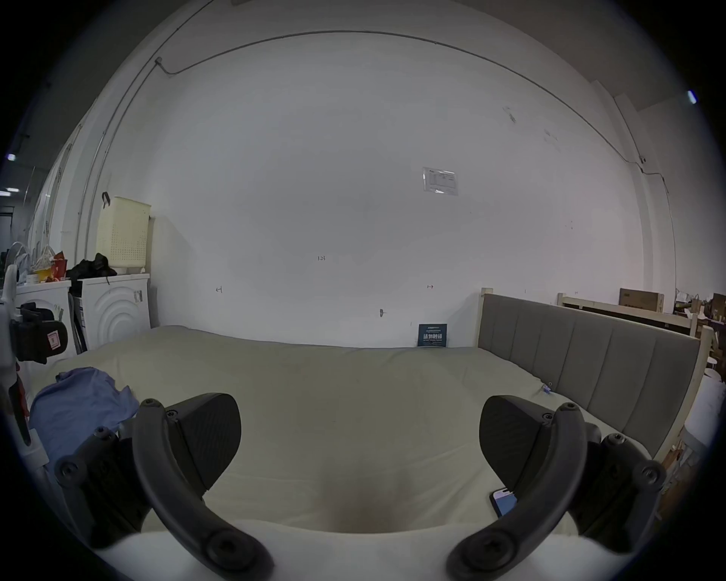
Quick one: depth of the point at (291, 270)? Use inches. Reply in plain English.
The point at (291, 270) is at a depth of 43.7in.
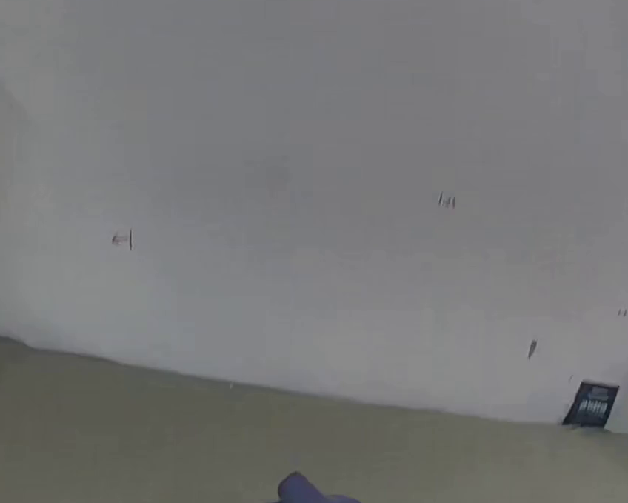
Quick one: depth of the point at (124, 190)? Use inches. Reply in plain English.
The point at (124, 190) is at a depth of 30.8in.
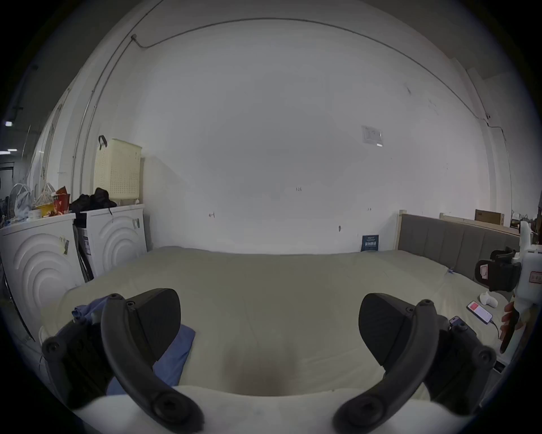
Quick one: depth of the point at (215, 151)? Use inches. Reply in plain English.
The point at (215, 151) is at a depth of 42.3in.
